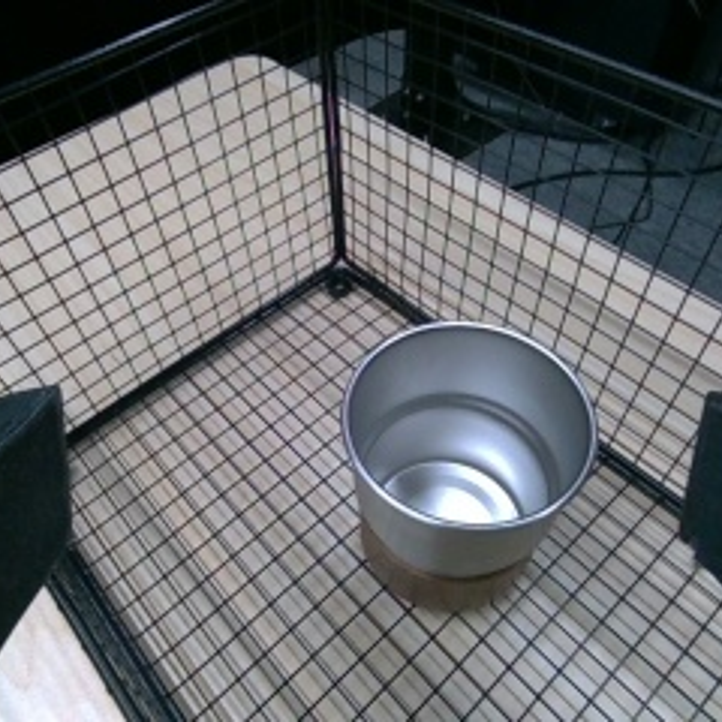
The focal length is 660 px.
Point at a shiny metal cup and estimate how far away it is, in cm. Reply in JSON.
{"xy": [467, 413], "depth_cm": 26.0}
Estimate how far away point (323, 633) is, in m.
0.252
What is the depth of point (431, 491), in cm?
27.9
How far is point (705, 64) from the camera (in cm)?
134.0
